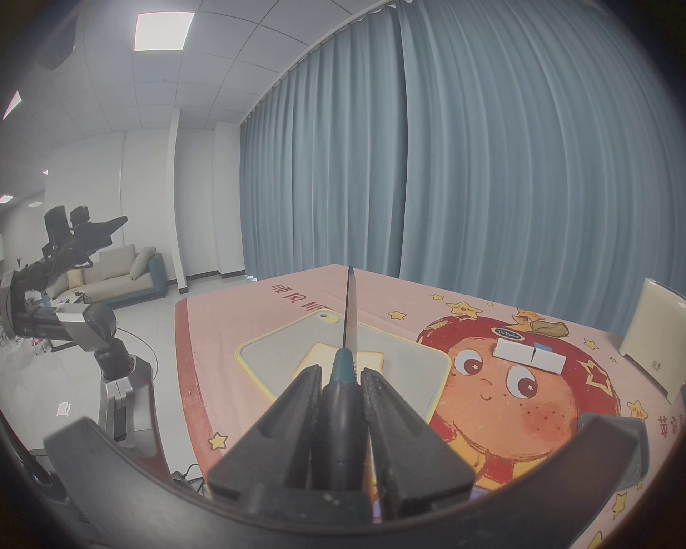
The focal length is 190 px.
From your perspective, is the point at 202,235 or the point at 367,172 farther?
the point at 202,235

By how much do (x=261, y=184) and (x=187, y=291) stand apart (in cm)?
194.2

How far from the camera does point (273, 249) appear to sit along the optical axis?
7.419ft

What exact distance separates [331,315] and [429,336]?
0.181m

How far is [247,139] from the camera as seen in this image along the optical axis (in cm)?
232.3

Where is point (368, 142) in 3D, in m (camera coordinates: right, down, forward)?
(0.160, -0.845, 1.027)

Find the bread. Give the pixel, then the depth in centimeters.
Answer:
(325, 356), 22.7 centimeters

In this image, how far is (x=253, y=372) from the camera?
0.671 feet

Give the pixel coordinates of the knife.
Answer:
(348, 307)

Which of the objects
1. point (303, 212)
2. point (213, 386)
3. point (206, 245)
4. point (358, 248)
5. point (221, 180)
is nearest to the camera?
point (213, 386)

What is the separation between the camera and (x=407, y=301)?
422 millimetres

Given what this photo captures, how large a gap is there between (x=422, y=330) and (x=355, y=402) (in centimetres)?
27.0

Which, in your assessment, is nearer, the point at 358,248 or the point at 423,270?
the point at 423,270

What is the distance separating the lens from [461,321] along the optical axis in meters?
0.326

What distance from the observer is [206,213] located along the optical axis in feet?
8.795

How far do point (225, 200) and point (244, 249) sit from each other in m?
0.923

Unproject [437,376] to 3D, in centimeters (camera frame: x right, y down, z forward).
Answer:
(11.6, 12.6, 19.6)

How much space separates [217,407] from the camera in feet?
0.482

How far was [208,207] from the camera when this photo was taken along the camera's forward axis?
268.2 centimetres
